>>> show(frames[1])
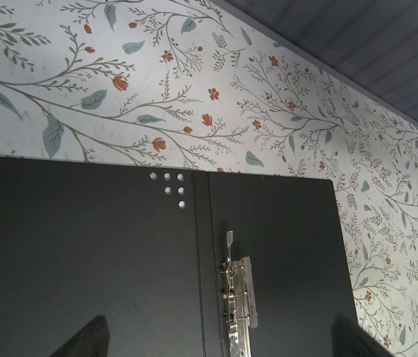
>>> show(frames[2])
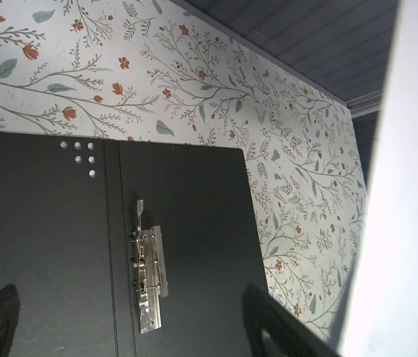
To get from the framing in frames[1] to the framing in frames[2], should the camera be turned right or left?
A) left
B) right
B

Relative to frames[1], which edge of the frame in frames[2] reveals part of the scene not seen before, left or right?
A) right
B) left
A

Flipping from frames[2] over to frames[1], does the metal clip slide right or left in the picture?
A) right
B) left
A

